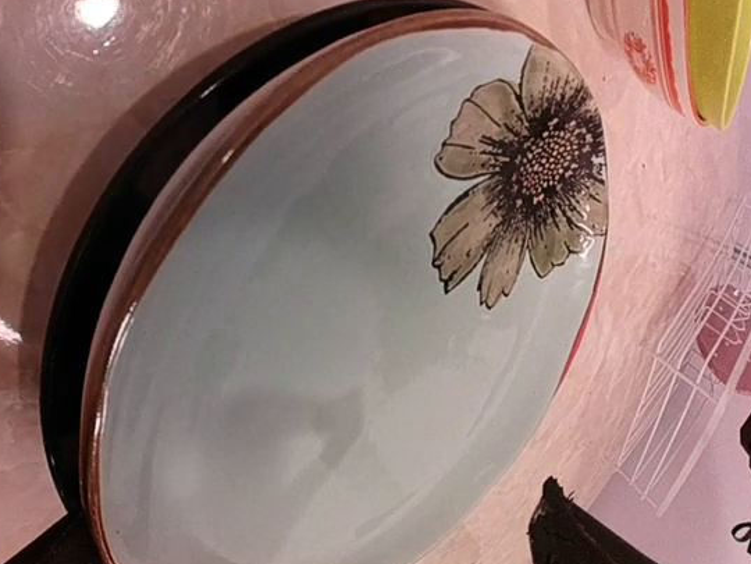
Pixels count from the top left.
Question: Distance of the dark plate at <92, 284> from the gripper fingertips? Tell me briefly.
Answer: The dark plate at <92, 284> is 6.7 centimetres away.

